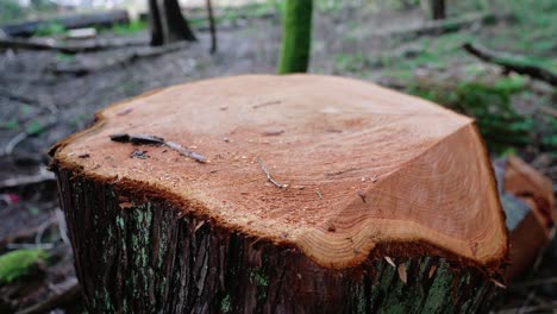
Estimate how far from the lens the broken wood splinter near column 157, row 143 is. (Unit: mm) Tell me briefly.
Close to 662 mm.

Could you tell me how long the broken wood splinter near column 157, row 143 is in the real world in mm? Tell me briefly.
120 mm, roughly.

